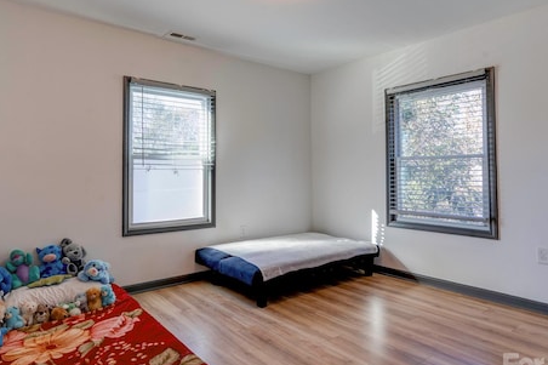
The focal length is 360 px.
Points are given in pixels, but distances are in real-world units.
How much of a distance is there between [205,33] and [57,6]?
126 centimetres

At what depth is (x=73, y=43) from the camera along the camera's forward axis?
289 centimetres

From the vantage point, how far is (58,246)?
2819mm

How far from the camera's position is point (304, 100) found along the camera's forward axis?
490 centimetres

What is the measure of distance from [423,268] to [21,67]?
4.11 metres

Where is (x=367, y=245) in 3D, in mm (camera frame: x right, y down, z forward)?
(999, 675, 4082)

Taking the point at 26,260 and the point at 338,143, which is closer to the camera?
the point at 26,260

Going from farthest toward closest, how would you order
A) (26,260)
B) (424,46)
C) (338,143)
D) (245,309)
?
(338,143), (424,46), (245,309), (26,260)

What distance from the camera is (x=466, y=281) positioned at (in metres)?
3.59

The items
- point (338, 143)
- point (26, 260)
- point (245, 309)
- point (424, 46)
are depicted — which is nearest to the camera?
point (26, 260)

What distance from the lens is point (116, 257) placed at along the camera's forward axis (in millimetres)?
3196

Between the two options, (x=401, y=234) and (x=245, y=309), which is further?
(x=401, y=234)

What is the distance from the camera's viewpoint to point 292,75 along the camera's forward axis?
4750 millimetres

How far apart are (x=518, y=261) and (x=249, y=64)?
326 cm

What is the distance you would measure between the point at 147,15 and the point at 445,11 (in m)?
2.49

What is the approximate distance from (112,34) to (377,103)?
288 cm

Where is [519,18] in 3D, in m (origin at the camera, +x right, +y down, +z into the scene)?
(2.04, -1.38, 3.18)

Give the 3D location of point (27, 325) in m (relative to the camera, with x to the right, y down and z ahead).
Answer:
(-1.56, 0.90, 2.19)

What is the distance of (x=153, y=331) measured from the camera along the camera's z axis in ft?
6.73

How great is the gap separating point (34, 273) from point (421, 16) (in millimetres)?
3735

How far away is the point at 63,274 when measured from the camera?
270 centimetres

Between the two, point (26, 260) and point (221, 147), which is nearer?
point (26, 260)

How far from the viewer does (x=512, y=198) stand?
3308 millimetres
